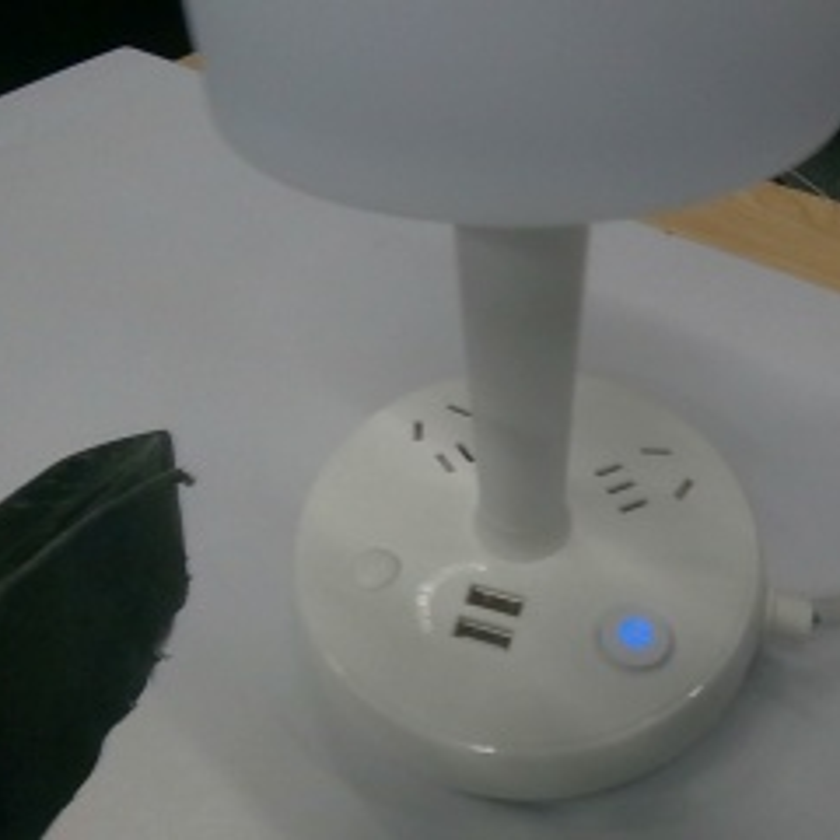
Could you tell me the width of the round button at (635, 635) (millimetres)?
Approx. 15 mm.
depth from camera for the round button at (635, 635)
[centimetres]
Approx. 16.6 cm.
